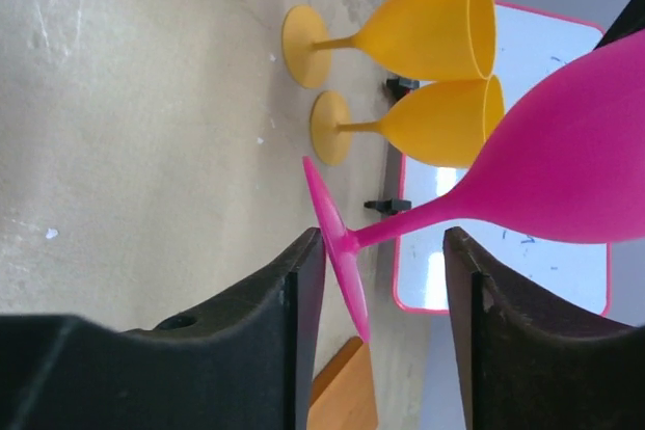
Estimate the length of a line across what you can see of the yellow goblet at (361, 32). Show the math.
Physical size ≈ 18.3 cm
Opposite edges: (281, 38), (495, 23)
Size in pixels = √((495 - 281)² + (38 - 23)²) = 215 px
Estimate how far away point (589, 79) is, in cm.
15.8
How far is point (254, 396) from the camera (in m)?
0.071
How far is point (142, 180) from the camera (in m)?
0.273
